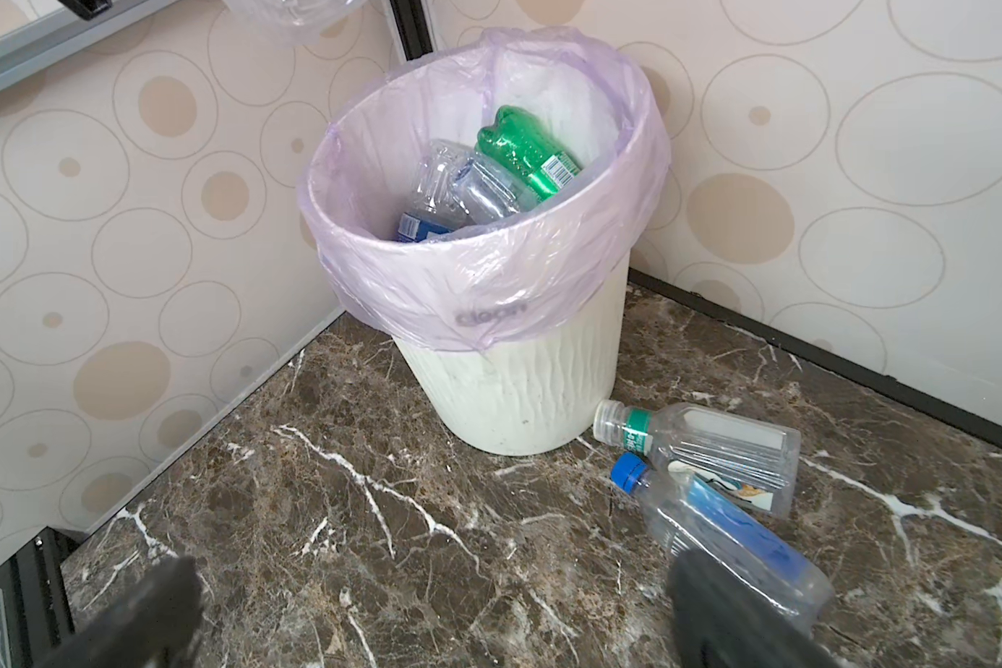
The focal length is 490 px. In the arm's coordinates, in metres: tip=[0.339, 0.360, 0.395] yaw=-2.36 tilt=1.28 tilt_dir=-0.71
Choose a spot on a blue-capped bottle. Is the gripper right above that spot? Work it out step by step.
Blue-capped bottle: pixel (692, 517)
Where the gripper would land: below the image
Error right in the image ≈ 0.131 m
Error up in the image ≈ 0.129 m
Image right, in the arm's axes = (cos(yaw), sin(yaw)) = (cos(-2.36), sin(-2.36)) = (-0.710, -0.704)
Image up, in the arm's axes = (-sin(yaw), cos(yaw)) = (0.704, -0.710)
Move = error right × image right + error up × image up = 0.131 × (-0.710, -0.704) + 0.129 × (0.704, -0.710) = (-0.002, -0.184) m
Goal = tip + move = (0.339, 0.360) + (-0.002, -0.184) = (0.337, 0.176) m
Distance to move = √((-0.002)² + (-0.184)²) = 0.184 m
Lined up (within 0.02 m)? 0.184 ≥ 0.02, so no
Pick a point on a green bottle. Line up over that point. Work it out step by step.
Green bottle: pixel (515, 141)
Where the gripper would land: below the image
Error right in the image ≈ 0.050 m
Error up in the image ≈ 0.394 m
Image right, in the arm's axes = (cos(yaw), sin(yaw)) = (cos(-2.36), sin(-2.36)) = (-0.710, -0.704)
Image up, in the arm's axes = (-sin(yaw), cos(yaw)) = (0.704, -0.710)
Move = error right × image right + error up × image up = 0.050 × (-0.710, -0.704) + 0.394 × (0.704, -0.710) = (0.242, -0.315) m
Goal = tip + move = (0.339, 0.360) + (0.242, -0.315) = (0.581, 0.045) m
Distance to move = √(0.242² + (-0.315)²) = 0.397 m
Lined up before the move (within 0.02 m)? 0.397 ≥ 0.02, so no
